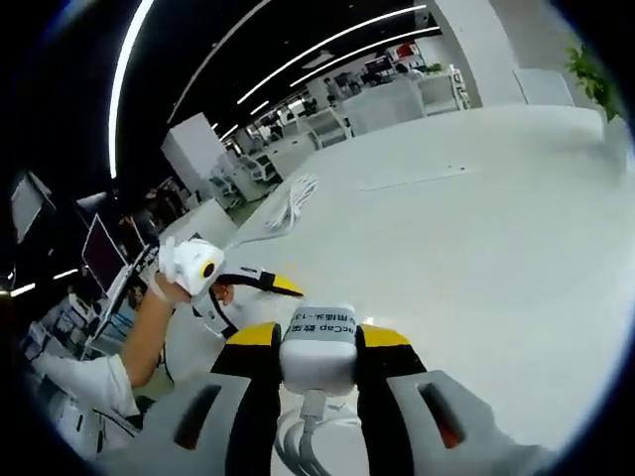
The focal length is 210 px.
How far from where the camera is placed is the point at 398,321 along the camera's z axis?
20.8 centimetres

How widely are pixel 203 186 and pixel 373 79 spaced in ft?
14.959

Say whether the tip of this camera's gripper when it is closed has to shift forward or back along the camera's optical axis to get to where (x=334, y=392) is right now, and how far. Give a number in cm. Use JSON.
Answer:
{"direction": "back", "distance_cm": 4.5}

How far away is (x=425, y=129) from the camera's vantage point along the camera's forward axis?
624 millimetres

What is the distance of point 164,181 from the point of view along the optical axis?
4170 millimetres

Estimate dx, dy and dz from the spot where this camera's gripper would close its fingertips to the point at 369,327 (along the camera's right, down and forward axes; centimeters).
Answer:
(1.5, -0.8, -3.0)

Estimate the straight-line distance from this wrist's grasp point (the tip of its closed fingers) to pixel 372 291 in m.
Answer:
0.146

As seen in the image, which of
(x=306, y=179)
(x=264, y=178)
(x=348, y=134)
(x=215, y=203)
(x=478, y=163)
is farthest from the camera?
(x=264, y=178)

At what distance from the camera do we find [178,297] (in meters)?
0.260

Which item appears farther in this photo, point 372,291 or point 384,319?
point 372,291

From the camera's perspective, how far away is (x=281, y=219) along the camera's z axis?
54.3 cm

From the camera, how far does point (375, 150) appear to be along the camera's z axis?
2.214ft

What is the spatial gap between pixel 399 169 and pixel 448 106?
6.092 feet

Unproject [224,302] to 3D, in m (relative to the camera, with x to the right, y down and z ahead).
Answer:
(-0.154, 0.112, 0.311)

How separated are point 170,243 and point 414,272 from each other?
319 mm

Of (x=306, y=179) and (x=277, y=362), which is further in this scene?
(x=306, y=179)

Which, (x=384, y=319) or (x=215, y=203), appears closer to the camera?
(x=384, y=319)

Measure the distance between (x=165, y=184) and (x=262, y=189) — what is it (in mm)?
2829

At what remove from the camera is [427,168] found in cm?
42.0

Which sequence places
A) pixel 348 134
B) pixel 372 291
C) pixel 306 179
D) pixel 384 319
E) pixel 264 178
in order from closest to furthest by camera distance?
pixel 384 319
pixel 372 291
pixel 306 179
pixel 348 134
pixel 264 178

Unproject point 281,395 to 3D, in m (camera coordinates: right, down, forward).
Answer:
(-0.044, 0.192, 0.196)

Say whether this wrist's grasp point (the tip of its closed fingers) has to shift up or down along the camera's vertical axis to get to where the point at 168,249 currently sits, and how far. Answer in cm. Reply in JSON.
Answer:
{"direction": "up", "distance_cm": 3.8}

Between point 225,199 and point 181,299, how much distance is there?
4416 millimetres

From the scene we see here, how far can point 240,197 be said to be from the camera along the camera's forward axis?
417.0cm

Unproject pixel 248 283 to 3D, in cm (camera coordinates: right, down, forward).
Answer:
(-10.6, 7.3, 30.4)

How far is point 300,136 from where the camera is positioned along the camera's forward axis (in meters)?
2.663

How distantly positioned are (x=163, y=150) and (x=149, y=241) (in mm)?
4201
